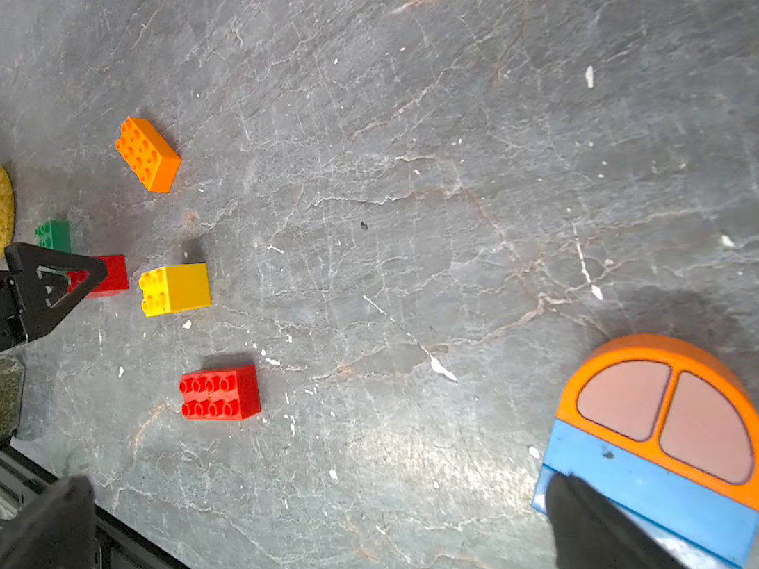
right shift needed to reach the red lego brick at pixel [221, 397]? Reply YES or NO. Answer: NO.
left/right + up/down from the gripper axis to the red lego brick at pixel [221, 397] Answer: Move 2.9 in left and 6.2 in down.
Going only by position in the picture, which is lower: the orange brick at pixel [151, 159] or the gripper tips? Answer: In the picture, the gripper tips appear lower than the orange brick at pixel [151, 159].
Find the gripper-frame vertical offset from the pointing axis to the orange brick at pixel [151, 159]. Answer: It's 1.2 in down in the gripper's frame.
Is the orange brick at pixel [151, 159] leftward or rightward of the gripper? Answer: The orange brick at pixel [151, 159]? left.
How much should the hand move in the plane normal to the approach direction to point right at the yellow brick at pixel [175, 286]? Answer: Shift 4.4 in left and 3.9 in down.
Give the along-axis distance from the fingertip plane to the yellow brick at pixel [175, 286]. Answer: It's 9.2 in.
